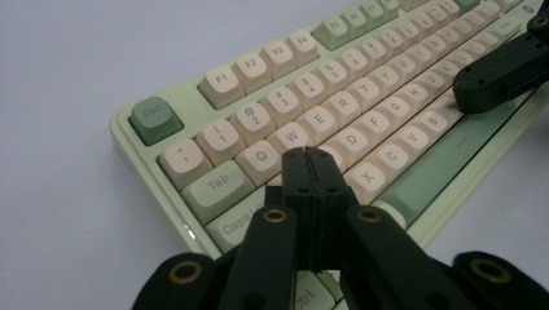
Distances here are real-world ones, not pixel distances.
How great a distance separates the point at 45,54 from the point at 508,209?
11.95 inches

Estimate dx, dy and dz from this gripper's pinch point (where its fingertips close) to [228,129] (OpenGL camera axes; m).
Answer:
(-0.030, 0.019, -0.013)

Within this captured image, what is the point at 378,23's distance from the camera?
0.191 m

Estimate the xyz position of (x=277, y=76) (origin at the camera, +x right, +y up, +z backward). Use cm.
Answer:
(0.2, 4.4, -15.5)

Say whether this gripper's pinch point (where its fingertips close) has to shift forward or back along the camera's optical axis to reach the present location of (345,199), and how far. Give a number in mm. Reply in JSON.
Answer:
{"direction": "back", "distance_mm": 41}

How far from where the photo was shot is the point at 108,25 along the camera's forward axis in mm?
207

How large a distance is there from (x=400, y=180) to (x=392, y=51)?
3.49 inches

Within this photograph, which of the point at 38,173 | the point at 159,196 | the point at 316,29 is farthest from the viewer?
the point at 316,29

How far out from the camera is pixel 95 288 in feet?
0.388

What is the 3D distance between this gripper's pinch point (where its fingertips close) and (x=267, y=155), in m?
0.019

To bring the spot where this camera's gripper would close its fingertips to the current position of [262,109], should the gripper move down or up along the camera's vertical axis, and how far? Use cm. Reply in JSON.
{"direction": "up", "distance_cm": 3.0}

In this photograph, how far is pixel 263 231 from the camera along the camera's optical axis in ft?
0.210

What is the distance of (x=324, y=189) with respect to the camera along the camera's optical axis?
0.242 feet

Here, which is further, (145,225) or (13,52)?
(13,52)

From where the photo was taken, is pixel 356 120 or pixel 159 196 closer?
pixel 159 196

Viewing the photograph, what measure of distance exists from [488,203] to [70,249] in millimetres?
219

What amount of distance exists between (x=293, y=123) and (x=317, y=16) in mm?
152

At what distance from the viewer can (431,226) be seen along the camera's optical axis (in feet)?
0.418

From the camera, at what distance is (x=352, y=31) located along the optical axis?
0.178 m

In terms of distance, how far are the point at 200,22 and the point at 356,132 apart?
0.518ft

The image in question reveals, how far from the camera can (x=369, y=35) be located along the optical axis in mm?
186

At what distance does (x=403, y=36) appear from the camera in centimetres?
18.3

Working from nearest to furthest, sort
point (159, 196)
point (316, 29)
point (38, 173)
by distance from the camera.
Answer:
point (159, 196)
point (38, 173)
point (316, 29)

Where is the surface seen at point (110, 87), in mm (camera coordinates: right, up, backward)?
(-104, 43, -177)

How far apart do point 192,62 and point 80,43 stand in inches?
3.10

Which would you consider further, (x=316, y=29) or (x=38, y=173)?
(x=316, y=29)

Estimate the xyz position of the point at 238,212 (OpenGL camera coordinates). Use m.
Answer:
(-0.014, -0.023, -0.112)
